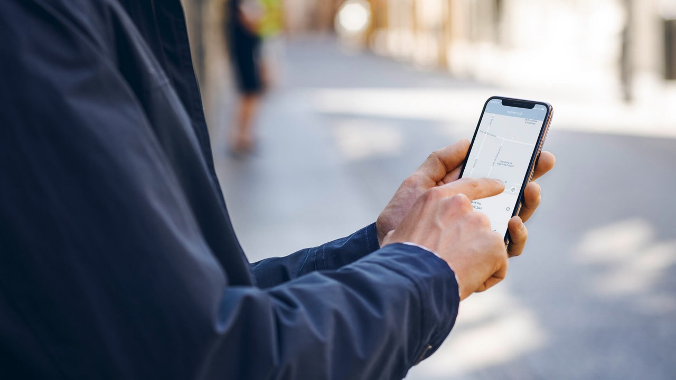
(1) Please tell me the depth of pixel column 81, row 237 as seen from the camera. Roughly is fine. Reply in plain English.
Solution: Its depth is about 71 cm.
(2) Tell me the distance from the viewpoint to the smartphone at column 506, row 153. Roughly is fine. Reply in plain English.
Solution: I'd estimate 104 cm.
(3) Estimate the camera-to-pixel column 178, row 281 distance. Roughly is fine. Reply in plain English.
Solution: Maybe 72 cm.
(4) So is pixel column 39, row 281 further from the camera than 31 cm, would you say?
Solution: yep
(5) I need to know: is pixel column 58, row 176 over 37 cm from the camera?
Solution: yep
